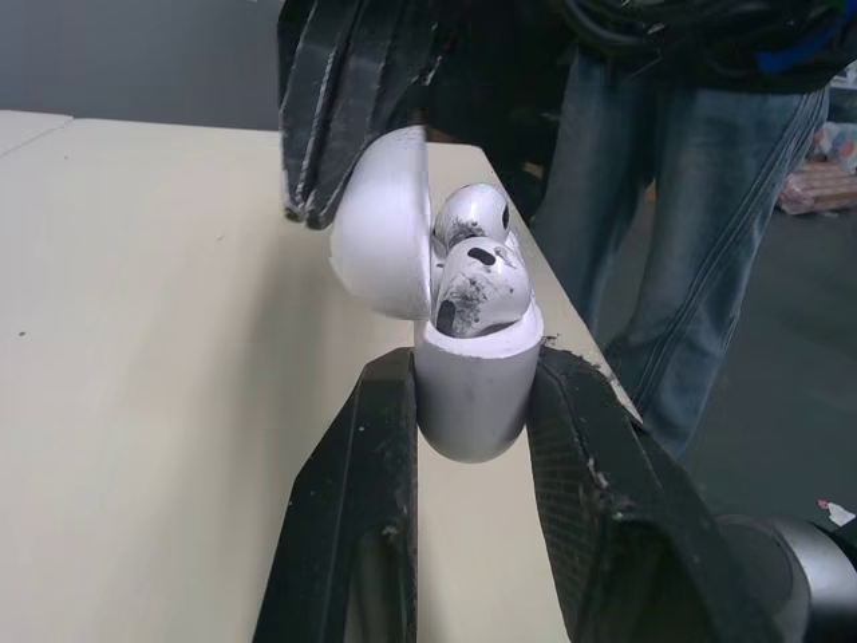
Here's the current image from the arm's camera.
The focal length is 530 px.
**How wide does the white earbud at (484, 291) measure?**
Approximately 13 mm.

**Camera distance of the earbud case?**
Around 76 mm.

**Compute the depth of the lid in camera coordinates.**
Approximately 77 mm.

